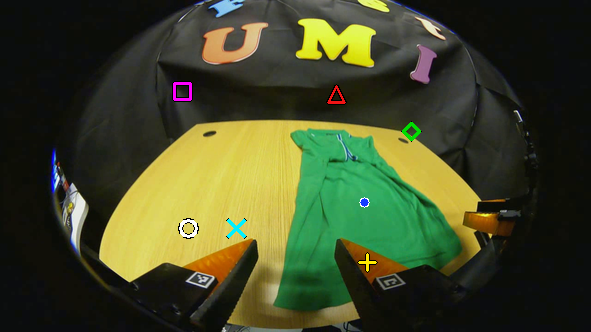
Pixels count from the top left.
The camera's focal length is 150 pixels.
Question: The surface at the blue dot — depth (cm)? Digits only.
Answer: 27.2

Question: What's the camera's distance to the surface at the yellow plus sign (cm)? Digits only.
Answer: 8.1

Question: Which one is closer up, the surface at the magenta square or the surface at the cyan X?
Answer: surface at the cyan X

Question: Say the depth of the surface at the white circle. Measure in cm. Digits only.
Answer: 19.3

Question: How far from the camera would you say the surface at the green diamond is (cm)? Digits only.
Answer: 58.8

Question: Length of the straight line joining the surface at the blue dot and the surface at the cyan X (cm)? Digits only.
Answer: 25.0

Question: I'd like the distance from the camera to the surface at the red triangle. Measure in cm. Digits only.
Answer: 53.1

